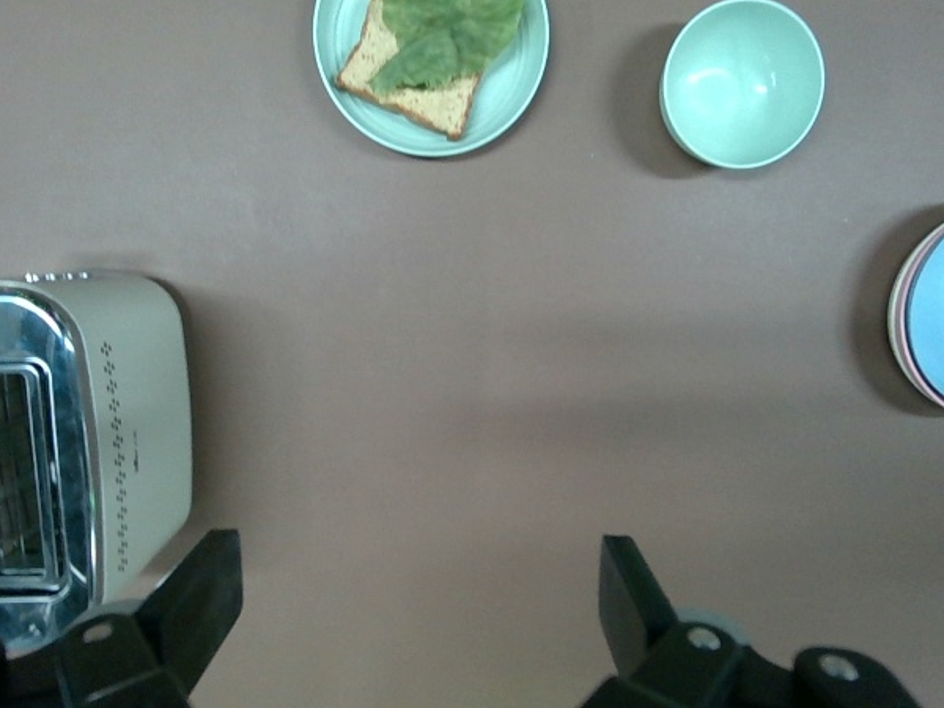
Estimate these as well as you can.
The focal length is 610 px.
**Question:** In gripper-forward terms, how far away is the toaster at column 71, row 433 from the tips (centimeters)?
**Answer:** It's 22.2 cm.

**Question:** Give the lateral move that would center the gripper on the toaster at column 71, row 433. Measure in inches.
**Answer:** It comes to 9.4 in left.

